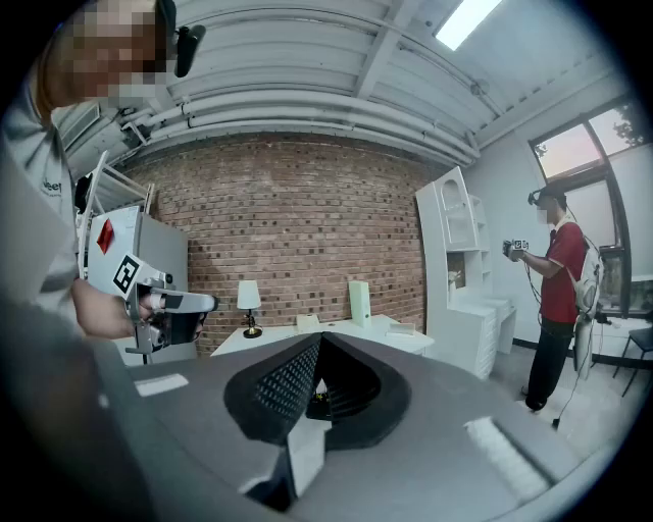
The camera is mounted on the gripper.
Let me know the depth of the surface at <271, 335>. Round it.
1.0m
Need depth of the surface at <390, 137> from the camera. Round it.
1.3m
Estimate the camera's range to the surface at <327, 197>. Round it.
1.3m
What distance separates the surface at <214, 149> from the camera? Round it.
1.1m
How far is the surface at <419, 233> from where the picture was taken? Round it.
1.5m
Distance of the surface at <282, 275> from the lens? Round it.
1.2m
